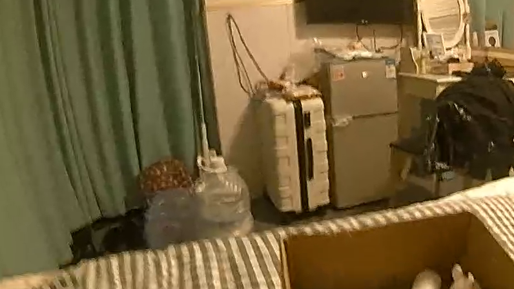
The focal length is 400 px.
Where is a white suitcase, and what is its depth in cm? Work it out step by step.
Location: (295, 153)
Edges: (288, 98), (303, 213)
Apparent size = √((303 - 288)² + (213 - 98)²) = 116 px
Actual size ≈ 59.1 cm
Depth = focal length × actual size / apparent size = 400 × 59.1 / 116 = 203.8 cm
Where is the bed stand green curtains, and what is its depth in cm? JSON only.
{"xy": [24, 43], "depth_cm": 156.8}
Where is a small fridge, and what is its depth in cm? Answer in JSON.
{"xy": [363, 127], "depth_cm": 200.2}
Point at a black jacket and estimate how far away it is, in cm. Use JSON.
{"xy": [476, 127], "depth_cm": 128.5}
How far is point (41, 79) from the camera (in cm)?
181.6
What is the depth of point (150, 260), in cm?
52.3
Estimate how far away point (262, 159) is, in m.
2.179
